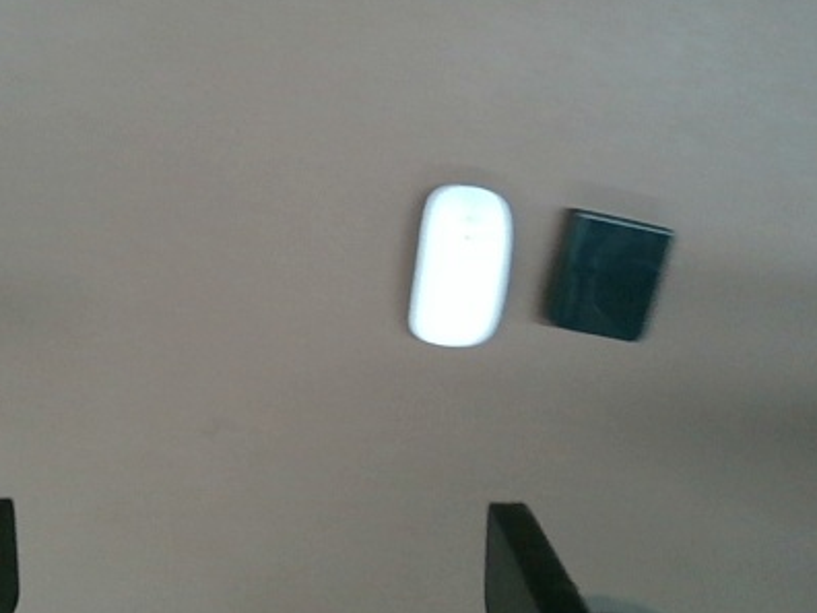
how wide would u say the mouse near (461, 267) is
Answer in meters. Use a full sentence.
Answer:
Side to side, the width of the mouse near (461, 267) is about 0.065 m.
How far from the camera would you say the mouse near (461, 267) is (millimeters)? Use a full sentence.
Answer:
The mouse near (461, 267) sits 543 mm from the camera.
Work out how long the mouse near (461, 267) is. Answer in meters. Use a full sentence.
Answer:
Measured end to end, the mouse near (461, 267) is approximately 0.114 m.
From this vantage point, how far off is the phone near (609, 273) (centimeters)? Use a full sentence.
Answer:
Looking through the camera, the phone near (609, 273) is about 56.2 cm away.
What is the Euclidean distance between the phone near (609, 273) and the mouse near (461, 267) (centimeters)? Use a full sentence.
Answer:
Between the phone near (609, 273) and the mouse near (461, 267), the distance is 11.1 cm.
